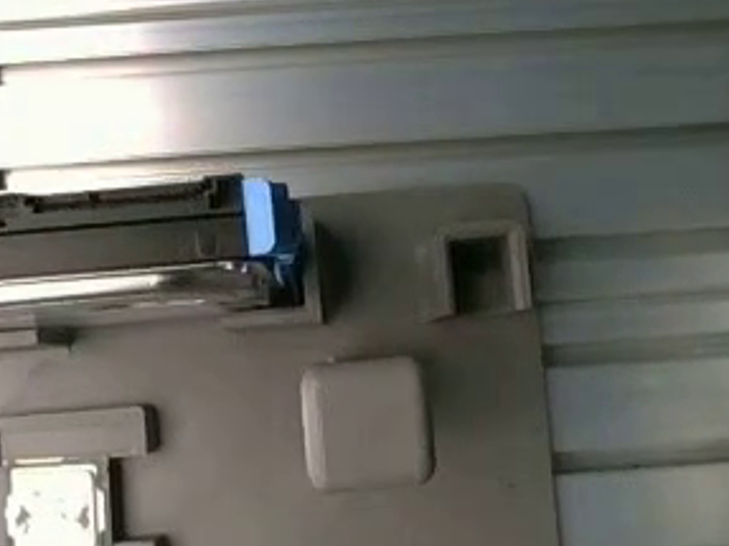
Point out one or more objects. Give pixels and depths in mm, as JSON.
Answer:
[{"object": "grey holder plate", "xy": [417, 514], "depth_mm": 364}]

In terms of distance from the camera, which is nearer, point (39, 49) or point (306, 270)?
point (306, 270)

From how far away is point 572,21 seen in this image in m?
0.38

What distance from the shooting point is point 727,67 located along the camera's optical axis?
0.38 meters

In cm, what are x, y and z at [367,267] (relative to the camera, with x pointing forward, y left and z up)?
(36.9, -0.1, 0.2)

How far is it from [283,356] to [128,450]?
64 millimetres

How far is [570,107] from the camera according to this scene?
0.38 meters

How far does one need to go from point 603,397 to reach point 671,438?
3.0 centimetres

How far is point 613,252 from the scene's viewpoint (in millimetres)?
378

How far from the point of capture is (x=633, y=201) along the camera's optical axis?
37.9 centimetres

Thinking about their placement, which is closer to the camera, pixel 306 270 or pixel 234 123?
pixel 306 270

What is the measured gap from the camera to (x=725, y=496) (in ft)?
1.22

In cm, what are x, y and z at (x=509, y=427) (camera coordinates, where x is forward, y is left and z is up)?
(36.7, -5.3, -5.7)

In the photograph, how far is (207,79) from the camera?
1.246ft

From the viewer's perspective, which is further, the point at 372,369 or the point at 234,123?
the point at 234,123

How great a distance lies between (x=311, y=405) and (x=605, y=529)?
18.6 cm

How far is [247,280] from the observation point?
0.787 ft

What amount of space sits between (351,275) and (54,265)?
0.16 metres
